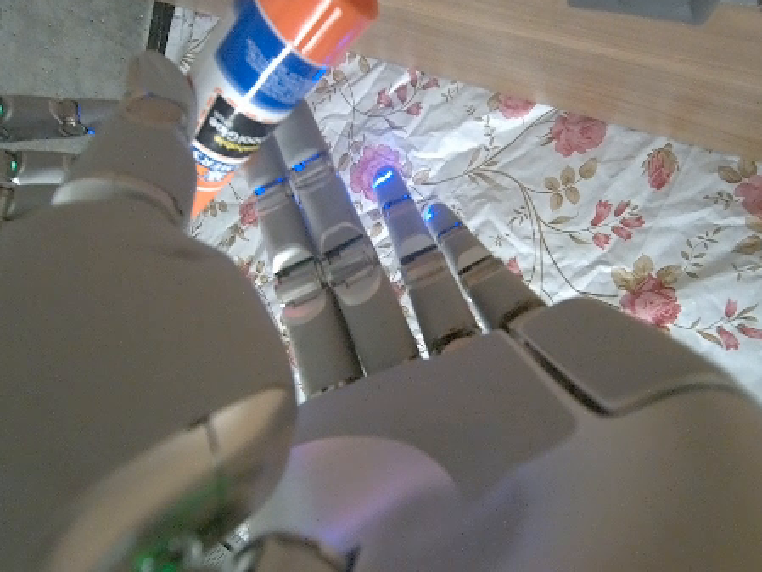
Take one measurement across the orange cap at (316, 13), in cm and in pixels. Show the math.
Physical span ≈ 2.7 cm
Edge pixels: (265, 13), (377, 13)
Apparent span = 377 − 265 = 112 px
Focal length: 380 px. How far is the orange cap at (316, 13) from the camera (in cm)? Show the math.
Distance from the camera = focal length × physical span / apparent span = 380 × 2.7 / 112 = 9.2 cm
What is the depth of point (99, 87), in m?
0.712
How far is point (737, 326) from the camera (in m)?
0.402
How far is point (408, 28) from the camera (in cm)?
40.3
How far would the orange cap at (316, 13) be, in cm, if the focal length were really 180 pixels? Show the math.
Distance from the camera = focal length × physical span / apparent span = 180 × 2.7 / 112 = 4.3 cm
